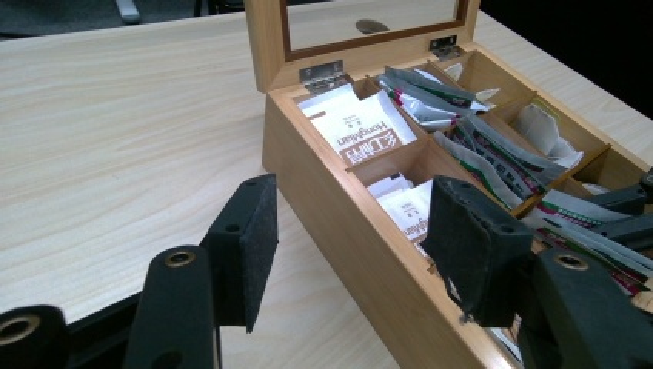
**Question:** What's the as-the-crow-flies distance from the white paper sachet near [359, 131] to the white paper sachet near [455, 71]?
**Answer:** Going straight from the white paper sachet near [359, 131] to the white paper sachet near [455, 71] covers 5.3 inches.

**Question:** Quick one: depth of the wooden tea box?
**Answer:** From the lens, the wooden tea box is about 8.9 inches away.

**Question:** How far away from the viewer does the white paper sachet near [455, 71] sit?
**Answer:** The white paper sachet near [455, 71] appears at a camera distance of 11.8 inches.

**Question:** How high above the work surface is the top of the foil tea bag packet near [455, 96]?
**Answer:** The top of the foil tea bag packet near [455, 96] is 3.3 inches above the work surface.

